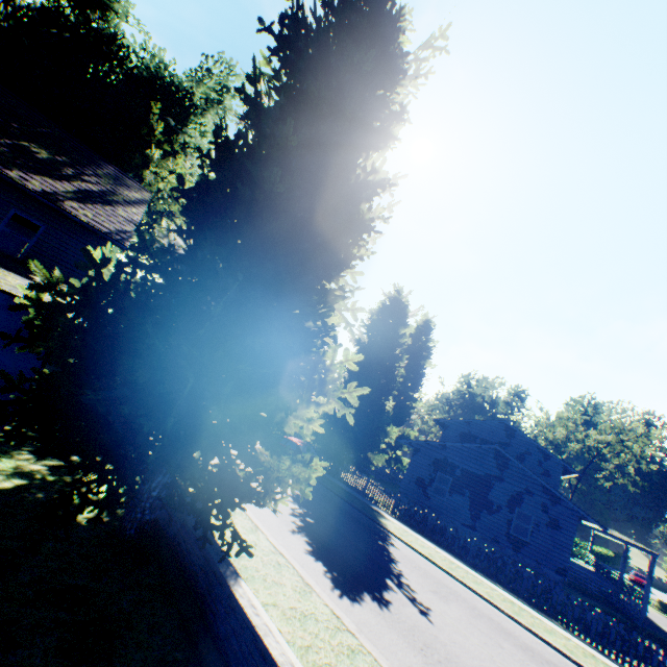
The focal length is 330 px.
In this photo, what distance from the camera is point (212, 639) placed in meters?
5.12

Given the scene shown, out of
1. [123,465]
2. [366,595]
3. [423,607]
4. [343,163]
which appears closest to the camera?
[123,465]

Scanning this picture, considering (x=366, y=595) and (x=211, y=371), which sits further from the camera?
(x=366, y=595)

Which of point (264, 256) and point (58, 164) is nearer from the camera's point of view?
point (264, 256)

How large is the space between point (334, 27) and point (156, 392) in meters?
10.2

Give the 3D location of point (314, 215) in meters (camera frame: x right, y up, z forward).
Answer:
(-0.42, 2.59, 7.30)

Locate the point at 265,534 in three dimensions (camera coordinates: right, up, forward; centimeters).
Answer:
(-198, -582, 968)

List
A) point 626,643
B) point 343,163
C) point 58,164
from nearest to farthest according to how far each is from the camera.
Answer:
point 343,163 → point 626,643 → point 58,164

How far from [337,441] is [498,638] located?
14918 millimetres

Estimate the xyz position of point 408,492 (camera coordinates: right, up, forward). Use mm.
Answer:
(5317, -11341, 23797)

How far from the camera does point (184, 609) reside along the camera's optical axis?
18.2 feet

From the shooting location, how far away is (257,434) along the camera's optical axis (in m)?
5.34

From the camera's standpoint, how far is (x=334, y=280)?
9047 millimetres

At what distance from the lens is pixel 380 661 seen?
6.36m

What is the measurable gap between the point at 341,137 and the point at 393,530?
17.1 m

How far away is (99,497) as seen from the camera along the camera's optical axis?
7918mm

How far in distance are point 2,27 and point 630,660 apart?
123ft

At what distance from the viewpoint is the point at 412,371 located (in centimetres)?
5303

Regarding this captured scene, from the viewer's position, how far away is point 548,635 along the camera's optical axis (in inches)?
460

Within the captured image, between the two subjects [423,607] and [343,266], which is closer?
[343,266]

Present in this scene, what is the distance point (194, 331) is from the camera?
22.9 ft

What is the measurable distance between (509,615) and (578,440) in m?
52.4

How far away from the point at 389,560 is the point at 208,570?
8830 millimetres
